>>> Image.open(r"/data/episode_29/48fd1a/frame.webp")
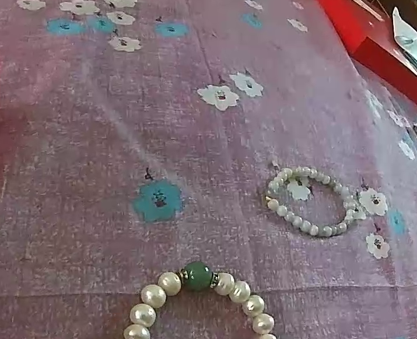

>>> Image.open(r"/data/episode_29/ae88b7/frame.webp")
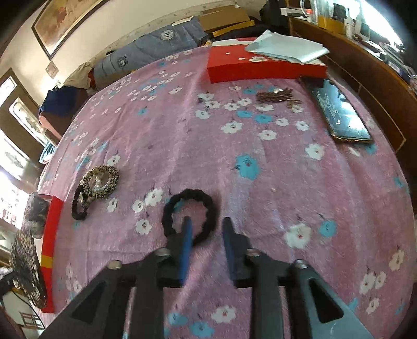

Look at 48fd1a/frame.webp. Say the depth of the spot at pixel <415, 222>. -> 26.1 cm from the camera.
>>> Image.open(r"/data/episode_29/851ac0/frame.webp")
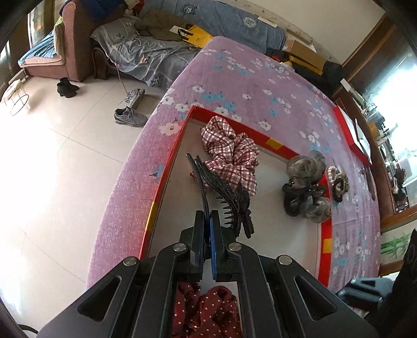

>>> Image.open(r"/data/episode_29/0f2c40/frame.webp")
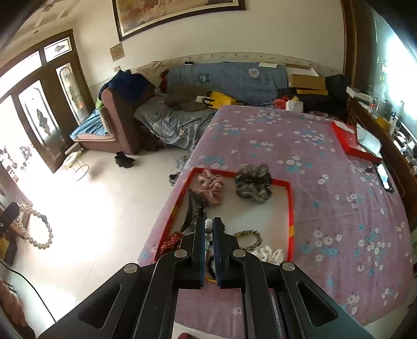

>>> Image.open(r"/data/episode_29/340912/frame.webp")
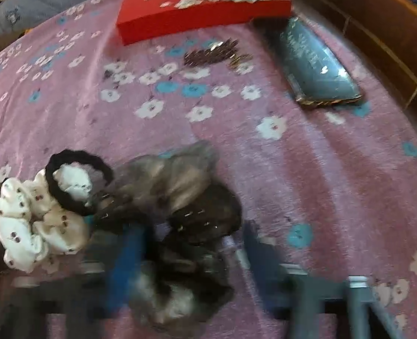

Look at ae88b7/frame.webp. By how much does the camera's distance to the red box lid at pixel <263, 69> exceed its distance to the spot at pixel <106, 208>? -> It's 3.2 cm deeper.
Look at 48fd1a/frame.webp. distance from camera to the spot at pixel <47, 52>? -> The camera is 19.2 cm from the spot at pixel <47, 52>.
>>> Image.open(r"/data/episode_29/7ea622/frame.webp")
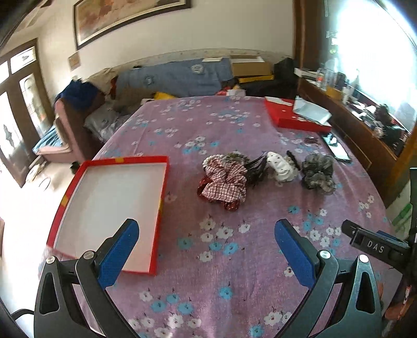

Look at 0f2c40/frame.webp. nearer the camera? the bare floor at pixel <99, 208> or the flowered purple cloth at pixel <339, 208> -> The flowered purple cloth, by the look of it.
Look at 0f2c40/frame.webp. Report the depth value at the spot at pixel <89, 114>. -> It's 261.6 cm away.
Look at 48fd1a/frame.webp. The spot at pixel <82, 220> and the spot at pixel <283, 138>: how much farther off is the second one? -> That's about 9.2 cm.
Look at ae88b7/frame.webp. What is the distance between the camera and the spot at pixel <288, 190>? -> That's 14.0 cm.
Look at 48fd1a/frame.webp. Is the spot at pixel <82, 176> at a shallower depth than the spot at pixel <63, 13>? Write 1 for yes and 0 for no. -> 1
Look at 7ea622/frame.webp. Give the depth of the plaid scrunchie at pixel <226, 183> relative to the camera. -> 26.9 cm or so.
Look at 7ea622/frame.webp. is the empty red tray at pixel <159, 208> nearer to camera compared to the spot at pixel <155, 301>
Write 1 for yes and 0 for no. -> 0
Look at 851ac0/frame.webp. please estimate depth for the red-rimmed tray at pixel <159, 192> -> About 13.3 cm.
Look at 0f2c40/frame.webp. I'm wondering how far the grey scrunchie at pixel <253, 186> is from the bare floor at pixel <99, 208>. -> 164.8 cm
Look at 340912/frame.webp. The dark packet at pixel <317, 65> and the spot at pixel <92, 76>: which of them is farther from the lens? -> The spot at pixel <92, 76> is deeper.
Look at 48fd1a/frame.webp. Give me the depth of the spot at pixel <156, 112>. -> Depth: 19.5 cm.
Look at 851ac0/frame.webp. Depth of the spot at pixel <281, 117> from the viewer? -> I'd estimate 30.7 cm.
